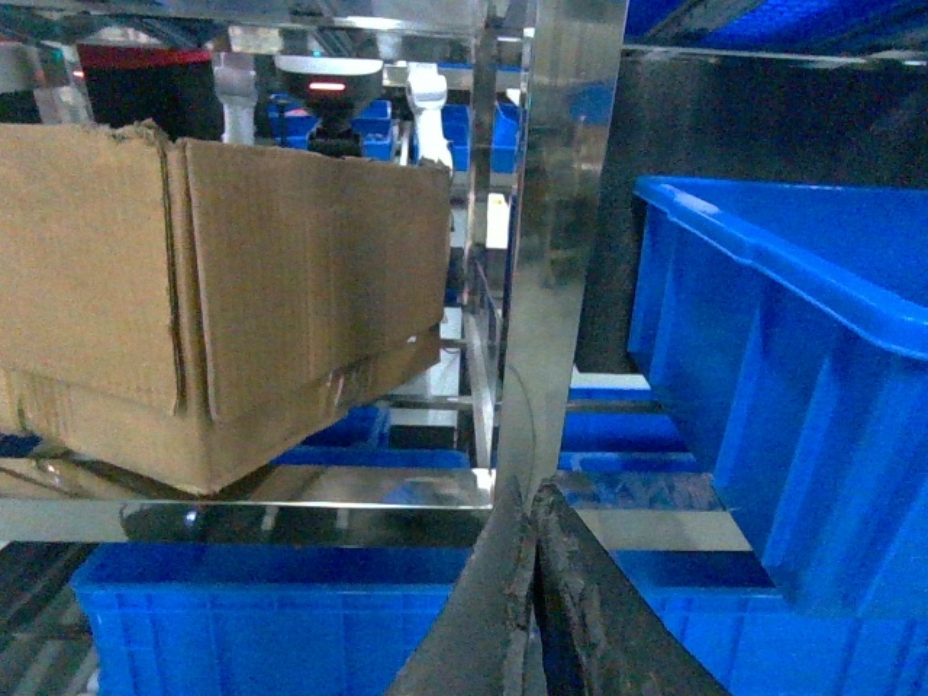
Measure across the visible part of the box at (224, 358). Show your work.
Physical span ≈ 19.2 cm
Endpoints: (224, 145), (224, 485)
Apparent span = 485 - 145 = 340 px
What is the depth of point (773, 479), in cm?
31.6
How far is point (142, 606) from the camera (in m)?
0.568
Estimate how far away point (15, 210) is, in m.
0.327
